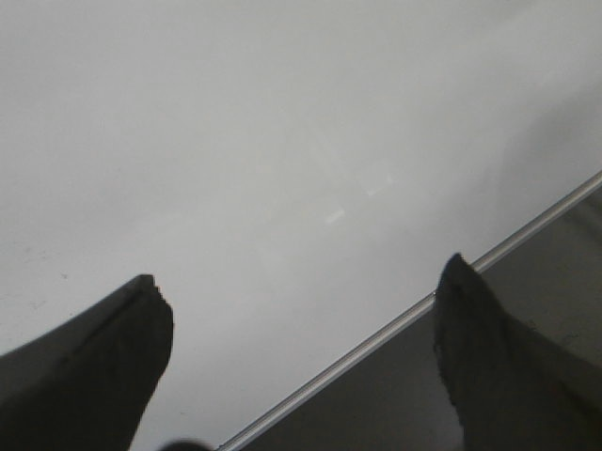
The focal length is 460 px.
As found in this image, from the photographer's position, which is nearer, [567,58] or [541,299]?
[567,58]

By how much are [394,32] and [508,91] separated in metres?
0.12

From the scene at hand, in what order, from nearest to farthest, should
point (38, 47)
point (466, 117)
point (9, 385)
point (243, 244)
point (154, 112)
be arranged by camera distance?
point (9, 385) < point (38, 47) < point (154, 112) < point (243, 244) < point (466, 117)

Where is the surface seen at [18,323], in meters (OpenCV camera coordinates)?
(-0.188, 0.079, 0.308)

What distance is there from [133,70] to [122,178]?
2.65 inches

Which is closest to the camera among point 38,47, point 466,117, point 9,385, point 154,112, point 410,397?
point 9,385

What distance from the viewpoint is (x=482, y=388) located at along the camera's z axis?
8.8cm

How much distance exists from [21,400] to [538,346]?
0.259 feet

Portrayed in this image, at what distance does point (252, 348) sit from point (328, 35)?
10.04 inches

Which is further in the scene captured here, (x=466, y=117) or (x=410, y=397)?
(x=410, y=397)

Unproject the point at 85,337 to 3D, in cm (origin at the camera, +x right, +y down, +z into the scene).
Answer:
(-3.7, 2.3, 8.0)

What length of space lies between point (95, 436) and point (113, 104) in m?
0.24

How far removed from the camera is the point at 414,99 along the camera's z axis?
35.9 cm

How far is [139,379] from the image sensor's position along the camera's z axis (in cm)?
9.7

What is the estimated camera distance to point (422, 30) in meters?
0.34

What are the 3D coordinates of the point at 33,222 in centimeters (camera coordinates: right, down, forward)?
(-16.6, 1.1, 28.8)

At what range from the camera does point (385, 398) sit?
105.4 centimetres

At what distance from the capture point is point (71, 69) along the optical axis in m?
0.27

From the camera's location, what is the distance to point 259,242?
1.158 feet

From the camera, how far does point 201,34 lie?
0.934 ft

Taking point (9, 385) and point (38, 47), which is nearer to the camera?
point (9, 385)

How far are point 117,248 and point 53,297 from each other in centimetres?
5.2

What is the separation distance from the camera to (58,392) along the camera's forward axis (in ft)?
0.23
